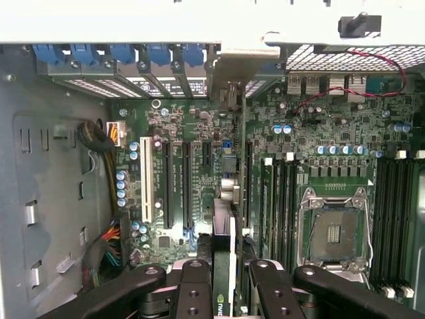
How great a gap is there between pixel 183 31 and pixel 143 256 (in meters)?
0.24

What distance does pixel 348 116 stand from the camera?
0.27 meters

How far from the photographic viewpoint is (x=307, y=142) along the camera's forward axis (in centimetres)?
27.1

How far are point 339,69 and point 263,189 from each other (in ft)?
0.43

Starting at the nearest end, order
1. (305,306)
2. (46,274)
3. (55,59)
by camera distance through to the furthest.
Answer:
(305,306) < (55,59) < (46,274)

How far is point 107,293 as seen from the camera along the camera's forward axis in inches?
3.30

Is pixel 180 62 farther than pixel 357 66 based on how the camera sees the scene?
No

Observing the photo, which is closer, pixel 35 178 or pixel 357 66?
pixel 35 178

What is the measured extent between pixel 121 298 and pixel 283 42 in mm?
119

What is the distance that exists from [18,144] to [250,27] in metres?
0.14

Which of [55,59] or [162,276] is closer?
[162,276]

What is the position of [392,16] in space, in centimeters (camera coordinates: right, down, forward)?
(8.1, -6.5, 11.5)

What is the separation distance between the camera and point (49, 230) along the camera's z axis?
0.17 meters

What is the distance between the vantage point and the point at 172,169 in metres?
0.27

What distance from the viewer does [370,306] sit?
0.257ft

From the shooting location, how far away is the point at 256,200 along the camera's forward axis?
275 millimetres

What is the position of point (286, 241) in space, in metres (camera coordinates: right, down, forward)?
(0.080, 0.084, 0.280)

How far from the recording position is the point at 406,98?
26.9 cm

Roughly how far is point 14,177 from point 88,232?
3.97 inches

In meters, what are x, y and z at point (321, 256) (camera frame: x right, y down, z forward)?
(0.118, 0.101, 0.281)

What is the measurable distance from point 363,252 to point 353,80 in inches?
7.19

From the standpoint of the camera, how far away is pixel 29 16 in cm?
11.2

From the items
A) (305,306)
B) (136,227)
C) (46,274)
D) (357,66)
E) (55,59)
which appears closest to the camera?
(305,306)
